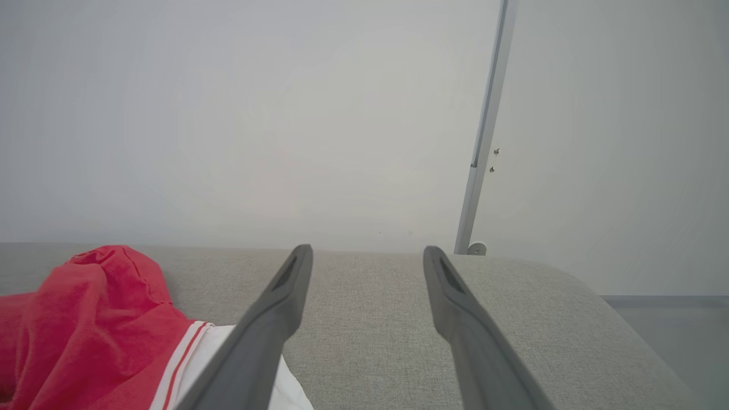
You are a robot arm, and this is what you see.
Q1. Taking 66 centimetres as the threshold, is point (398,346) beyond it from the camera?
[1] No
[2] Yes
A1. [1]

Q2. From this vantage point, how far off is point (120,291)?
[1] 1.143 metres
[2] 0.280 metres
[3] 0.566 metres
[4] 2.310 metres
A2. [2]

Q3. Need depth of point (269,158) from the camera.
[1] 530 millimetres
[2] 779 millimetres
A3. [1]

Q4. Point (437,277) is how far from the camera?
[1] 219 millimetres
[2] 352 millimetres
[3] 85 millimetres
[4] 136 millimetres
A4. [3]

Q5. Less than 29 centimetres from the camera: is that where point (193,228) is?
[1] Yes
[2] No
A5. [2]

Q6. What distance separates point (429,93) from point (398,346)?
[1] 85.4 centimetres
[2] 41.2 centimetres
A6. [2]

